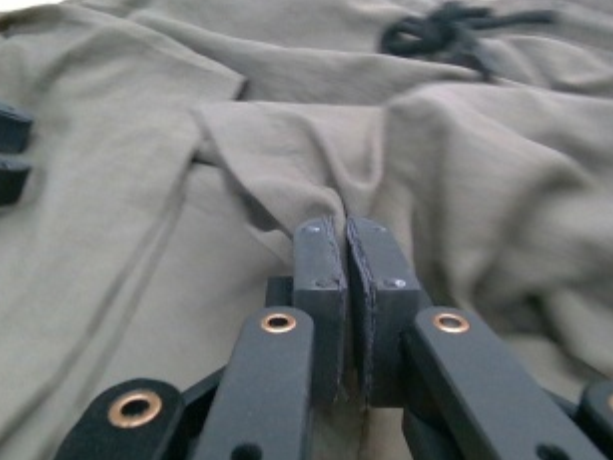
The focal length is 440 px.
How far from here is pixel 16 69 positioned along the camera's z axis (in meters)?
0.265

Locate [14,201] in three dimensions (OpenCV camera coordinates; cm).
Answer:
(-14.0, -1.4, 20.6)

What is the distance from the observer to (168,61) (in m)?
0.260

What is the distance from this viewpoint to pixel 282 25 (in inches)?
10.93

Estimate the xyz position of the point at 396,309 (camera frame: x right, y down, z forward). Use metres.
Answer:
(0.016, 0.014, 0.079)

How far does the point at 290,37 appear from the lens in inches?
10.76

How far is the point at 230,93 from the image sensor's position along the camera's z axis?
0.784ft

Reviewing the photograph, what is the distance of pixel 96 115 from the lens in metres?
0.248

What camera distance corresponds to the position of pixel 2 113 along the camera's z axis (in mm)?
222

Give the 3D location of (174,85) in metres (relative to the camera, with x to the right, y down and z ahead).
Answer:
(-0.077, -0.085, 0.252)

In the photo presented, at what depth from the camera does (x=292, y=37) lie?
0.273 metres

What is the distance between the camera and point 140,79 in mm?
257

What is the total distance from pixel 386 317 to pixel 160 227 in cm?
15.9
